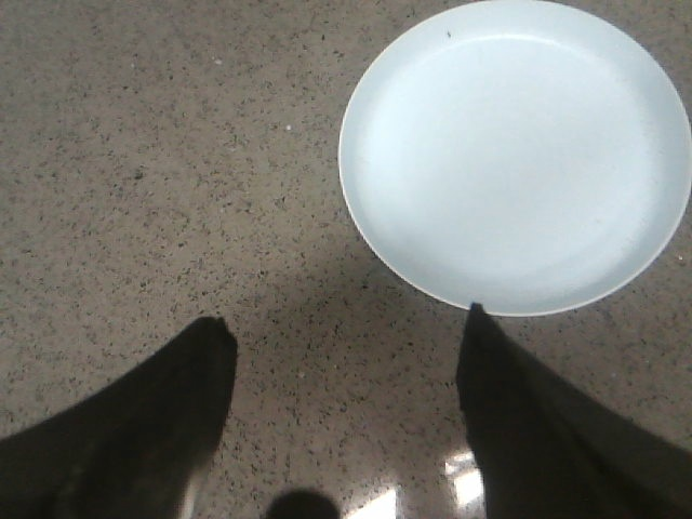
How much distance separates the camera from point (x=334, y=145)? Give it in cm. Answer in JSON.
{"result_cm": 31.9}
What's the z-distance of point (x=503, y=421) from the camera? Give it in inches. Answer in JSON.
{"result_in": 3.7}
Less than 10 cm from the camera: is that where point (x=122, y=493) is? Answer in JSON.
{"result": true}
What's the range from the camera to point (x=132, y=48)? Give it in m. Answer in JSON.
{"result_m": 0.355}
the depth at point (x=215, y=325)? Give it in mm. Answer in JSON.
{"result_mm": 107}
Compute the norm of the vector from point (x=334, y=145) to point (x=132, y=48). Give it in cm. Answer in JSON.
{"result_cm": 15.7}
